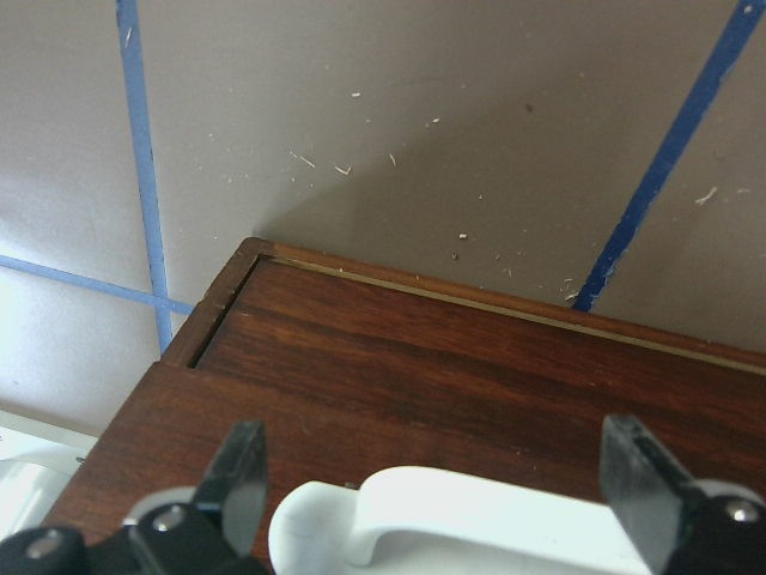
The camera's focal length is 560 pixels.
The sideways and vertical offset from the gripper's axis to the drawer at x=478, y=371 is 2.5 cm right and 2.0 cm down.
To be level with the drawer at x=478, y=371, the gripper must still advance 9.6 cm.
